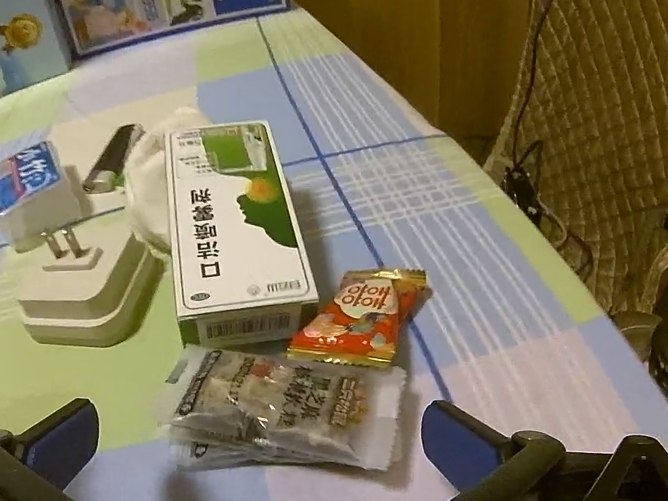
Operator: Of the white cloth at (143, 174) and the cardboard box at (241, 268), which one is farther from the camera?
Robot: The white cloth
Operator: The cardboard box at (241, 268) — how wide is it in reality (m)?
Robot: Around 0.055 m
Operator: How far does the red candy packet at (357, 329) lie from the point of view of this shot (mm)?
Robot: Around 194 mm
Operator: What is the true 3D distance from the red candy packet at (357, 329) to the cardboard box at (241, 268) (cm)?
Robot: Around 5.3 cm
